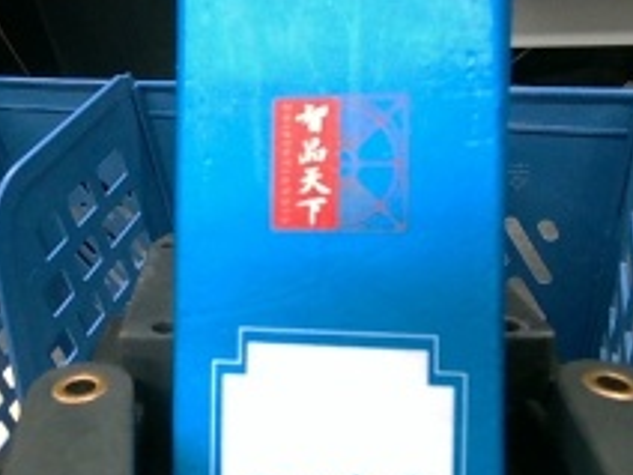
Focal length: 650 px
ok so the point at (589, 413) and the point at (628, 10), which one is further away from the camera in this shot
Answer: I think the point at (628, 10).
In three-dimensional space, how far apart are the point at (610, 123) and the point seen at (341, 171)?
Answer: 15.0 centimetres
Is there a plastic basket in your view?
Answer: Yes
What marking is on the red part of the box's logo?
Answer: White Chinese characters
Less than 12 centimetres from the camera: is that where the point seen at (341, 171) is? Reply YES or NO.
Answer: YES.
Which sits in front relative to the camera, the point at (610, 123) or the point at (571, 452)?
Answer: The closer one is the point at (571, 452).
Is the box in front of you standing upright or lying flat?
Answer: Standing upright
